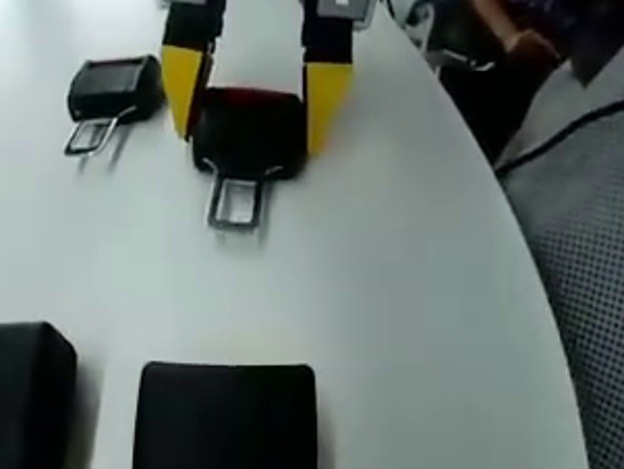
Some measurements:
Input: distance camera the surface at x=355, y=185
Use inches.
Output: 8.5 inches
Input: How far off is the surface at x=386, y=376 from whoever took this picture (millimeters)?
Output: 153 millimeters
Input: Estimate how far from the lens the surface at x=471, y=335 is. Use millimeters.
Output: 171 millimeters
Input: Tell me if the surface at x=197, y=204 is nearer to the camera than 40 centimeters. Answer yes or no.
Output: Yes
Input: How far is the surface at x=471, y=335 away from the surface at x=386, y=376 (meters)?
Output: 0.044 meters
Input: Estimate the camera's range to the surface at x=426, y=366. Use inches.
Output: 6.2 inches
